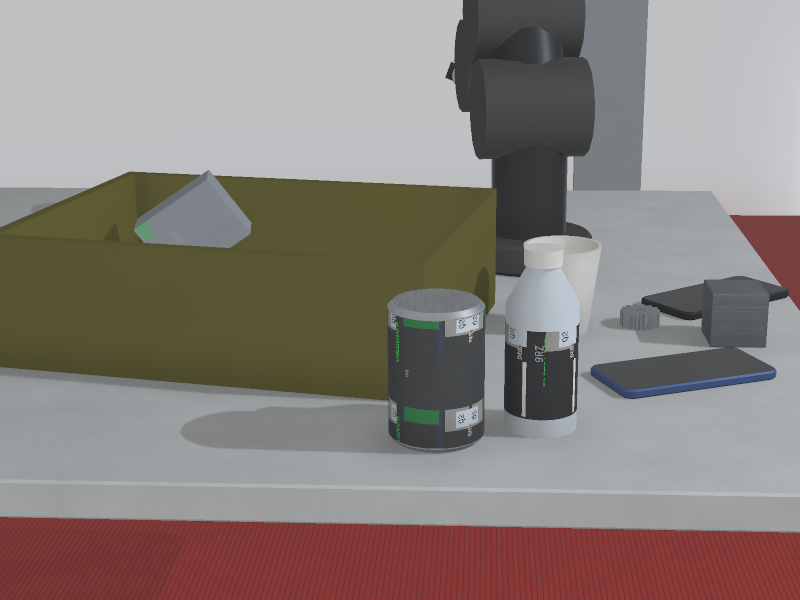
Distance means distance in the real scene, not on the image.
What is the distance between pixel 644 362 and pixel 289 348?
1.023 ft

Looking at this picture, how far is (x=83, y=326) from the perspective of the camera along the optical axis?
1218 mm

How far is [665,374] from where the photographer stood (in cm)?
119.4

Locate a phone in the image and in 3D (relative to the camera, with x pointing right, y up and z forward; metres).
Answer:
(682, 372), at (0.242, -0.062, 1.199)

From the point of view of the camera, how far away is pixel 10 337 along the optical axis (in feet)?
4.070

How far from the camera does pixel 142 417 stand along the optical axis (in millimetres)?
1129

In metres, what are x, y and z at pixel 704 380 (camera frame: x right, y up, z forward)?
(0.257, -0.068, 1.180)

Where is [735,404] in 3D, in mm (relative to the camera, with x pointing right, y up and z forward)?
(275, -86, 1147)

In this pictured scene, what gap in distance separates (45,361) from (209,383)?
15.6cm

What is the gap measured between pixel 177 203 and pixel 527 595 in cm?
146.3

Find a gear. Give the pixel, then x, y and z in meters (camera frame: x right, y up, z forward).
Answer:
(639, 317), at (0.229, -0.017, 1.338)

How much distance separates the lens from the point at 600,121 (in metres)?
3.494

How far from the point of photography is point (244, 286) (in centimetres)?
116.7

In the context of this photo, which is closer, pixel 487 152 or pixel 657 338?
pixel 657 338

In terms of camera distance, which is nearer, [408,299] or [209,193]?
[408,299]

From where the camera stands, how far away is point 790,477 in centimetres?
100.4

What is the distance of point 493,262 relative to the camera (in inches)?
55.47

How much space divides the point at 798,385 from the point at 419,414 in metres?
0.356

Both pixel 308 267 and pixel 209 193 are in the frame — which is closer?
pixel 308 267
